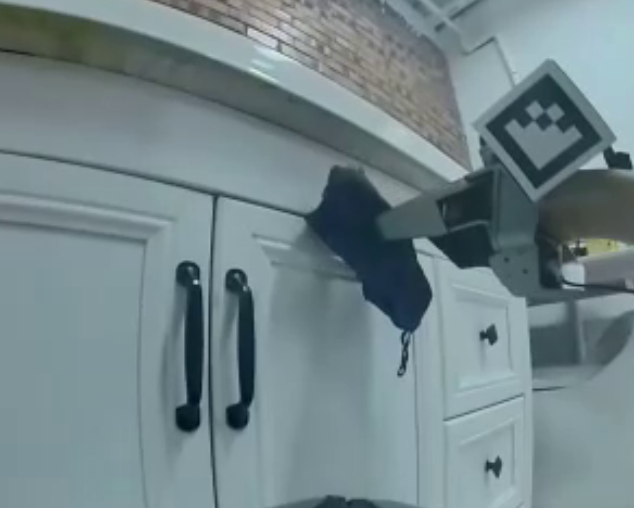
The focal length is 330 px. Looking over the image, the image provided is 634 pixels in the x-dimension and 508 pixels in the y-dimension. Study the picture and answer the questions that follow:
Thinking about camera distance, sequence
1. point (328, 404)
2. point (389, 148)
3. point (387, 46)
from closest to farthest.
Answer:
point (328, 404)
point (389, 148)
point (387, 46)

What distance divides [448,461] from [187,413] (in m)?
0.358

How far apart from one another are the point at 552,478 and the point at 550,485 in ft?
0.073

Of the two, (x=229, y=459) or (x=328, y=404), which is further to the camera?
(x=328, y=404)

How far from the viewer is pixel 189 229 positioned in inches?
10.44

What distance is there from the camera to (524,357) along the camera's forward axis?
0.596 metres

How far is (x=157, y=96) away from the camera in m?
0.276

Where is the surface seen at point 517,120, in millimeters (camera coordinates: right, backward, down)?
(115, -175, -84)

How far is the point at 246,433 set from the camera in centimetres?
24.0

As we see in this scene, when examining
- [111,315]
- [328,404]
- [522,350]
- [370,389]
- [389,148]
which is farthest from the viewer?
[522,350]

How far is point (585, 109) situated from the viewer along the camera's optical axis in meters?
0.153

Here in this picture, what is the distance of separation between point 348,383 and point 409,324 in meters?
0.090

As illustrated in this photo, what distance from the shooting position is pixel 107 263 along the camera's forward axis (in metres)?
0.222

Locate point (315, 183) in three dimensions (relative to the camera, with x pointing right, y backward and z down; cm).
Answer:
(-0.1, -35.7, -7.6)

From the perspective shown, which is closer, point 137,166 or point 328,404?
point 137,166

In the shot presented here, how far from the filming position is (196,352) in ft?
0.736

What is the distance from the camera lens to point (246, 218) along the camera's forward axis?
29.7 centimetres

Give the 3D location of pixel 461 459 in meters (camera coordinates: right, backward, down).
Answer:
(0.211, -0.385, 0.292)

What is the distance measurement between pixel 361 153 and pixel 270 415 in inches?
12.21

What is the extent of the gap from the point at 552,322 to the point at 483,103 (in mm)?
1411

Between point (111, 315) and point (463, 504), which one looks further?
point (463, 504)

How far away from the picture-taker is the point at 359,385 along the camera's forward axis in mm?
321

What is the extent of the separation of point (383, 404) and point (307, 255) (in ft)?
0.612
